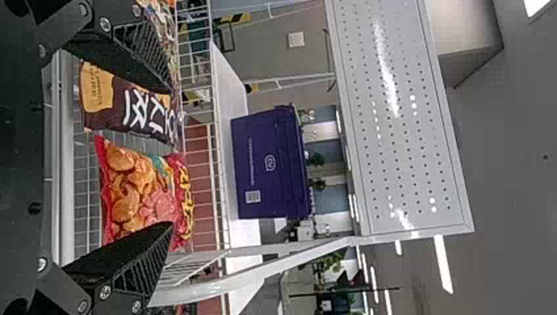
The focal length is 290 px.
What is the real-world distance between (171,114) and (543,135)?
2.36 metres

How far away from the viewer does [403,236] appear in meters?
0.50

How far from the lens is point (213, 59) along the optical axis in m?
1.26

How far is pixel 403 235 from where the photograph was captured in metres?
0.50

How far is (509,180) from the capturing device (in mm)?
2248

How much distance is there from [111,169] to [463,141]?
3222 millimetres

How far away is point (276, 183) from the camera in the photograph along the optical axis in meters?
1.31

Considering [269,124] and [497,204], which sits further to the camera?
[497,204]

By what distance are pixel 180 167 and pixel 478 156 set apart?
2933mm

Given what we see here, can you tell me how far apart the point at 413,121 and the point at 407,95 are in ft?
0.17

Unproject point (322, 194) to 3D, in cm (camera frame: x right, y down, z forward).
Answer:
(146.9, 143.1, 1057.3)

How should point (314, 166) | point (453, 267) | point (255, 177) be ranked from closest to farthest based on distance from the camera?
point (255, 177), point (453, 267), point (314, 166)

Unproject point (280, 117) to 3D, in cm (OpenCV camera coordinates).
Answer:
(-1.1, -18.5, 136.1)

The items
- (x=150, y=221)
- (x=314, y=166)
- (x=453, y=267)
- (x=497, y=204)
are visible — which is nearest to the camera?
(x=150, y=221)

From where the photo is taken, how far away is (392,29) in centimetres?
55.4

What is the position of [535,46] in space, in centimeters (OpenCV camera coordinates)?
(165.0, -71.8, 185.1)

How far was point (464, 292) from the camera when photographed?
10.431 feet

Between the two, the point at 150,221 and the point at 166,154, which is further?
the point at 166,154

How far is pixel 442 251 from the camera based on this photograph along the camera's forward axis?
11.854ft

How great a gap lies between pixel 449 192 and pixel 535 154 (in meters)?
2.05

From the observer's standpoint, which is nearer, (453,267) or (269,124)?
(269,124)

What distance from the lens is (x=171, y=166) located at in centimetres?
44.2

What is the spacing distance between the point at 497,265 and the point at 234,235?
2573mm
